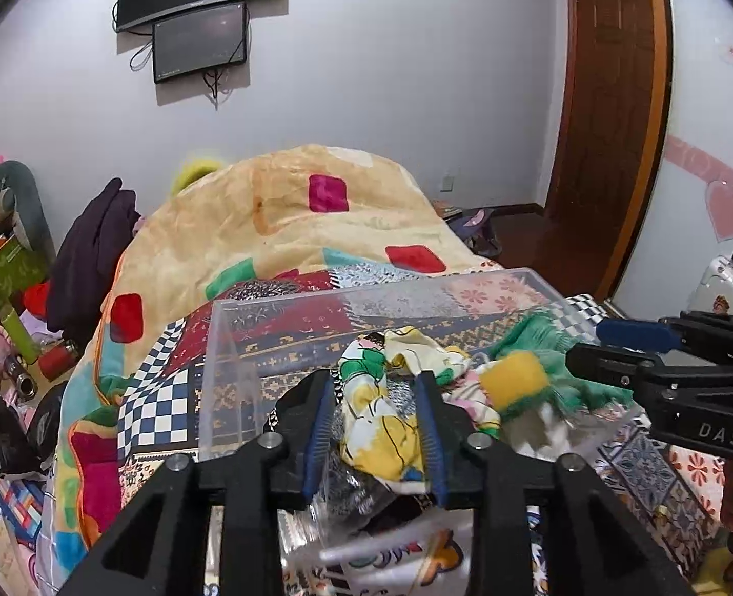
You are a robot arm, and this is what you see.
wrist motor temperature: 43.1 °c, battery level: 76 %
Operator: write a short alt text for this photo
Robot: black gripper jaws reaching over a clear bin of colourful cloths in a cluttered room.
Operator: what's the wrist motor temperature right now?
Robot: 43.1 °c
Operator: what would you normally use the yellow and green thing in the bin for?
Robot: scrubbing and washing dishes
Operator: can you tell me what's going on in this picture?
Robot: a gripper is held over a clear plastic bin of cloths and a sponge, sitting on a patchwork cover in a messy bedroom.
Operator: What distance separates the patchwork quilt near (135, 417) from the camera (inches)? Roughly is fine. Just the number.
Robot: 8
